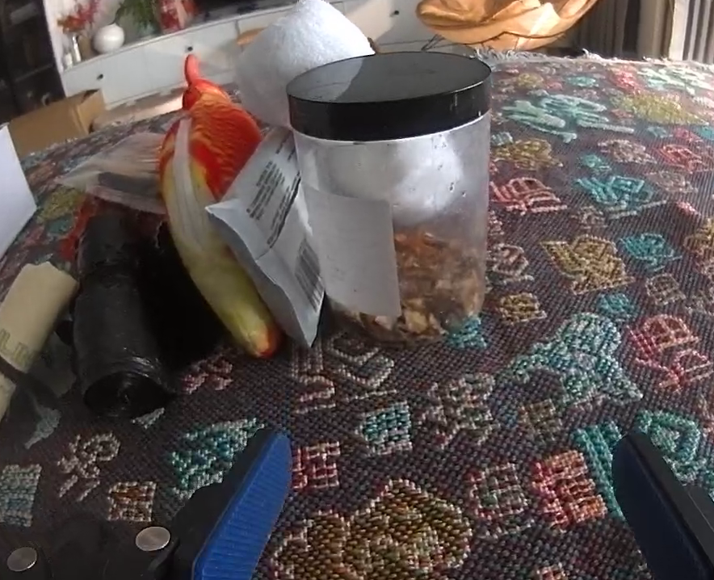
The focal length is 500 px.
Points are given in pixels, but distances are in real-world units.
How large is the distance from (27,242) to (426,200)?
403 mm

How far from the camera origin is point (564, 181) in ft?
1.121

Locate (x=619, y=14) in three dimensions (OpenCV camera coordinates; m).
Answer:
(1.296, -1.471, 2.047)

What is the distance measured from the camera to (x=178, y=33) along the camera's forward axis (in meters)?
2.490

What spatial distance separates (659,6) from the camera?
185.7cm

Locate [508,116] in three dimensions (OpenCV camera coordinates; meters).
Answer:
(0.141, -0.169, 0.446)

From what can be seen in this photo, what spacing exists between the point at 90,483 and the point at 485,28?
6.470 ft

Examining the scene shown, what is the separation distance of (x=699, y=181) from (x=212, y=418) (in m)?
0.383

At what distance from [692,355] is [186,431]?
0.801 feet

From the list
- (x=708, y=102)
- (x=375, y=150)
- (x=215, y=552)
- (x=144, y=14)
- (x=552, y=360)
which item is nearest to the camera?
(x=215, y=552)

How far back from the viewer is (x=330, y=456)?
195 mm

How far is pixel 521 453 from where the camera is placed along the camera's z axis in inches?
7.15

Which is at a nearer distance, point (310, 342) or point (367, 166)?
point (367, 166)

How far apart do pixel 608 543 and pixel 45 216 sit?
0.531 m

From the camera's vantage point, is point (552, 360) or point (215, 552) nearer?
point (215, 552)

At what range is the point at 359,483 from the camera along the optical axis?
7.24 inches

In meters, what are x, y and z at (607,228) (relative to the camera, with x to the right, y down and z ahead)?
(0.159, -0.041, 0.289)

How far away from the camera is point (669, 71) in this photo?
0.578 m

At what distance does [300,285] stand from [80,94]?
3029 millimetres

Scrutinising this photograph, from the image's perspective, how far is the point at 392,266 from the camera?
20.8cm

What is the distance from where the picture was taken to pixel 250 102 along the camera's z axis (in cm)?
24.2

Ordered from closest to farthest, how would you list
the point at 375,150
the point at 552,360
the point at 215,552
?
1. the point at 215,552
2. the point at 375,150
3. the point at 552,360

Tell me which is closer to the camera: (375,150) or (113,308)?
(375,150)
